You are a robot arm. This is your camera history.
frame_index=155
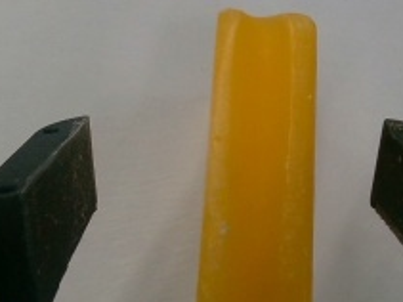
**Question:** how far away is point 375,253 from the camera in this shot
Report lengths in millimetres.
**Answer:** 171 mm

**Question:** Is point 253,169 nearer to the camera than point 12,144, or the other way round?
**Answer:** Point 253,169

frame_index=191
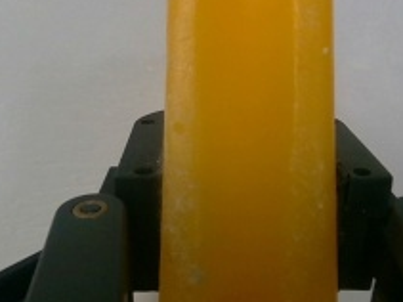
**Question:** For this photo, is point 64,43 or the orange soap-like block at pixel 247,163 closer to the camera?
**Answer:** The orange soap-like block at pixel 247,163

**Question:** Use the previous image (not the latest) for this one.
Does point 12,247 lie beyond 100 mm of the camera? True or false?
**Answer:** False

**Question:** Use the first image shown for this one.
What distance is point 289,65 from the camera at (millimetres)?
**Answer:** 117 mm

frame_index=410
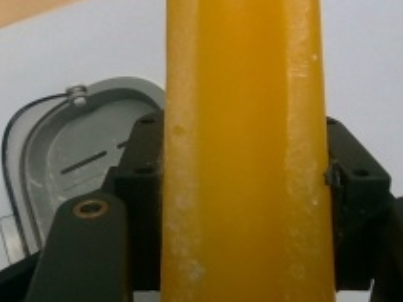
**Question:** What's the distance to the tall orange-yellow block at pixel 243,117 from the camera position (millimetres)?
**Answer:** 83 mm

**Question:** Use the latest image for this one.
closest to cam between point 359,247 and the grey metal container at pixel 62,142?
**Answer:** Point 359,247

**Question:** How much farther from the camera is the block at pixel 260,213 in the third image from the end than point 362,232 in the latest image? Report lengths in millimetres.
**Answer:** 25 mm

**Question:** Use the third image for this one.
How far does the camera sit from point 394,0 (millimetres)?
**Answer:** 281 mm

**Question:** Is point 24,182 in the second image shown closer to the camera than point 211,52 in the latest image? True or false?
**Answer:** False

